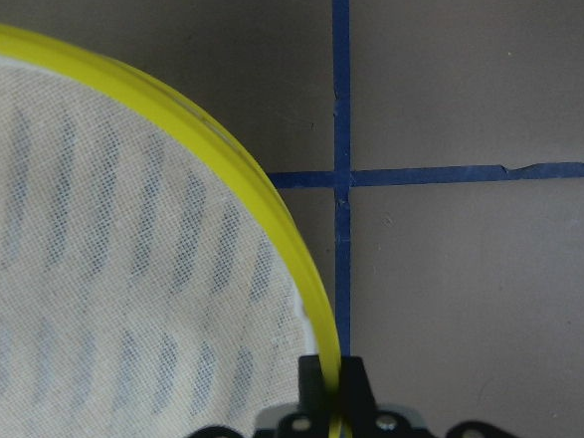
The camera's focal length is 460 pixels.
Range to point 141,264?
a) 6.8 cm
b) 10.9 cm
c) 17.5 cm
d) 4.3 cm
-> c) 17.5 cm
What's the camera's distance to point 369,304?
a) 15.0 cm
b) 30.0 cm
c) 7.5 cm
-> b) 30.0 cm
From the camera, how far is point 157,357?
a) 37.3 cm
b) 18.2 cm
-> b) 18.2 cm
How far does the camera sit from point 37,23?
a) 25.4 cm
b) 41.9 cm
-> a) 25.4 cm
